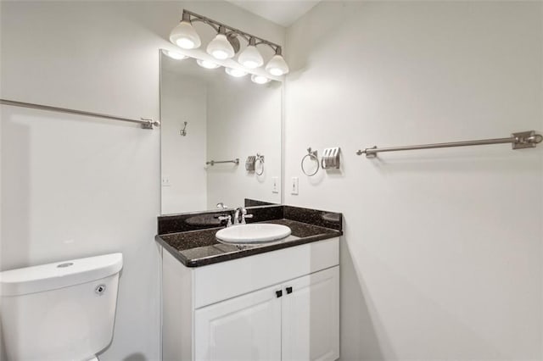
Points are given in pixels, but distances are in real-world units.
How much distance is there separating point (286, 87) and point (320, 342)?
1.70 meters

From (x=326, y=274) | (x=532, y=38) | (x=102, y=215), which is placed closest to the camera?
(x=532, y=38)

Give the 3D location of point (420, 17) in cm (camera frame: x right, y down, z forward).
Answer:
(70, -76, 119)

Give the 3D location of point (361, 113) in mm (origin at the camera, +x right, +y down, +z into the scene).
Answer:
(504, -380, 1435)

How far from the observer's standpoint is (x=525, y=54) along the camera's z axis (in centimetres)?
91

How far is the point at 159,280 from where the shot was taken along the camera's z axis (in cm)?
141

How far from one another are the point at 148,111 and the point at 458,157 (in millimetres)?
1507

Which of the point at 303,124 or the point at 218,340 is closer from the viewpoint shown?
the point at 218,340

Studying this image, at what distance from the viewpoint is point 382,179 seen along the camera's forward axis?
1338 millimetres

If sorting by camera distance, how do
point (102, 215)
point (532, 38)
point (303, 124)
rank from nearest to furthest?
point (532, 38), point (102, 215), point (303, 124)

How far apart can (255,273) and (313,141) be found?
94 cm

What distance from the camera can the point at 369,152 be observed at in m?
1.36

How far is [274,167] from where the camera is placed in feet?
6.33

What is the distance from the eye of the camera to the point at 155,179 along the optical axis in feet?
4.61

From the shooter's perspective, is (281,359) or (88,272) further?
(281,359)

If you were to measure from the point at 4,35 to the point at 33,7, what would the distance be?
17 cm

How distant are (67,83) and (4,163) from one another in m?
0.42

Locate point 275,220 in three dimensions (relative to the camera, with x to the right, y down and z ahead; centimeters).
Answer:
(3, 30, 189)

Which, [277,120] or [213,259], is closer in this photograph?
[213,259]

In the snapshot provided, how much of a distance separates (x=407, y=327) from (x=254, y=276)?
31.1 inches

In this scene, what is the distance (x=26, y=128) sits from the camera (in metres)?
1.07

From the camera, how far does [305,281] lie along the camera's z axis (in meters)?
1.37

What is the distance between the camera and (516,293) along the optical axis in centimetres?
94
